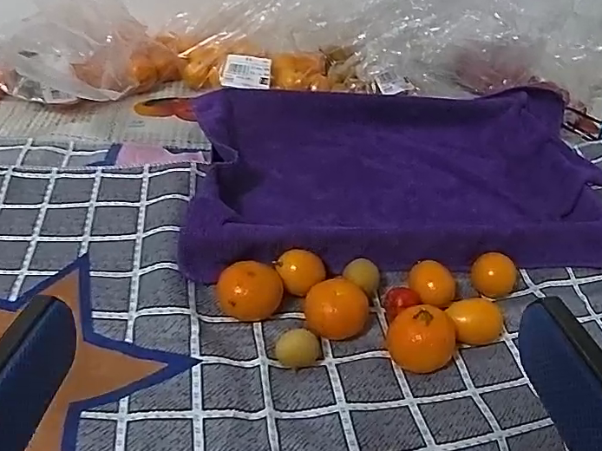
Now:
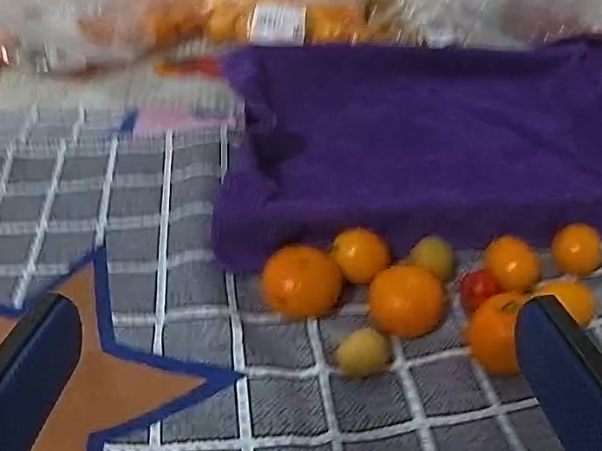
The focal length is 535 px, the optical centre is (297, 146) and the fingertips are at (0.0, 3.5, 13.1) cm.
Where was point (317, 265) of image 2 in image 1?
[263, 277]
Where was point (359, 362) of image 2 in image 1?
[293, 357]
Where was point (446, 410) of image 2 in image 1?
[365, 398]
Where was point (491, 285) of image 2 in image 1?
[411, 300]
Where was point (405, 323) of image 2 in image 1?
[333, 327]
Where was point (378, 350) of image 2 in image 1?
[310, 348]
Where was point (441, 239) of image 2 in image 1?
[370, 261]
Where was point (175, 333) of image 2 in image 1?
[144, 326]
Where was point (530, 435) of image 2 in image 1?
[440, 423]
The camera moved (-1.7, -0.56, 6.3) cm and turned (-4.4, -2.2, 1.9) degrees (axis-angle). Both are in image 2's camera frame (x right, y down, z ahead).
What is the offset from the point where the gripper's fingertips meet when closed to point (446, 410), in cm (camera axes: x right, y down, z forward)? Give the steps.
Match in image 1: (365, 398)
Lens distortion: too large to triangulate
Depth ≈ 23.0 cm
Right of the camera ≈ 7.2 cm
Down from the camera ≈ 12.8 cm
Offset = (right, down, depth) − fingertips = (7.2, 12.8, 23.0) − (0.0, 3.5, 13.1) = (7.2, 9.3, 9.9) cm
Between the fingers? no
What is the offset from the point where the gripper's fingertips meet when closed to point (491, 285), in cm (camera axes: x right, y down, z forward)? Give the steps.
Match in image 1: (411, 300)
Lens distortion: too large to triangulate
Depth ≈ 27.7 cm
Right of the camera ≈ 10.8 cm
Down from the camera ≈ 7.7 cm
Offset = (right, down, depth) − fingertips = (10.8, 7.7, 27.7) − (0.0, 3.5, 13.1) = (10.8, 4.2, 14.6) cm
Between the fingers? no
